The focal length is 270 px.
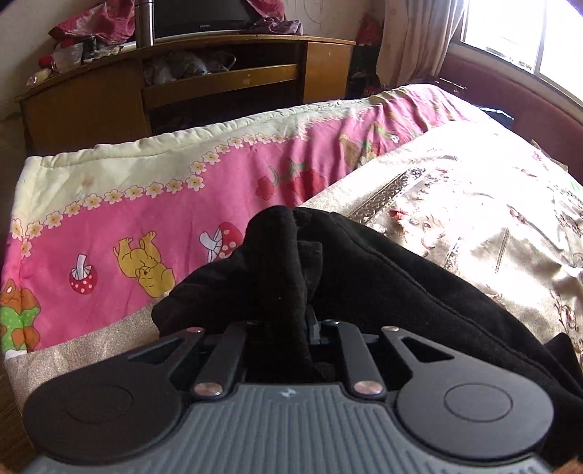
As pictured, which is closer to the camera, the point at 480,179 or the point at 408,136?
the point at 480,179

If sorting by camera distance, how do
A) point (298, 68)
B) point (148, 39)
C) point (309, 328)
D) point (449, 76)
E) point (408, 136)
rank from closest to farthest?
point (309, 328) < point (408, 136) < point (148, 39) < point (298, 68) < point (449, 76)

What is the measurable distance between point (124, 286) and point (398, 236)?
0.260 m

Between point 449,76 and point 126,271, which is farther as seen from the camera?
point 449,76

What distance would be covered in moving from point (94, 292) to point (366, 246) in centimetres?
21.1

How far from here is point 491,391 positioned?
45 mm

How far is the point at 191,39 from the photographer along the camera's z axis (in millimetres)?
646

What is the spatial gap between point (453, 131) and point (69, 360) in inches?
31.82

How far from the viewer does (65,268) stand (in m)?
0.177

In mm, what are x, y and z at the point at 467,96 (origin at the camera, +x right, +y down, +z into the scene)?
(1308, -1073, 1452)

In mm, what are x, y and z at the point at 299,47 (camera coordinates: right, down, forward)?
(42, -793, 895)

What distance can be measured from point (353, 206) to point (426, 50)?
6.852 feet

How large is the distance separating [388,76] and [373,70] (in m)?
0.172

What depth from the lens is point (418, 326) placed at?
0.133 meters

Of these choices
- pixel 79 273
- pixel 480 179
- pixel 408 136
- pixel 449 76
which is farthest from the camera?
pixel 449 76

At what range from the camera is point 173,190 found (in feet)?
0.905

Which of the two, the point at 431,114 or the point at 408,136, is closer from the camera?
the point at 408,136

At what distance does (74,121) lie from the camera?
508 mm

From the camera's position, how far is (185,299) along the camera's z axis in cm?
13.3

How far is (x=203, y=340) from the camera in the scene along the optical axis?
0.082 m

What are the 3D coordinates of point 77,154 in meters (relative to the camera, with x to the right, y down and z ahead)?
(-0.284, -0.120, 0.268)

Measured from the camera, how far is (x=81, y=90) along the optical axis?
47.3 centimetres

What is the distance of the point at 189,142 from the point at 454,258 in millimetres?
374
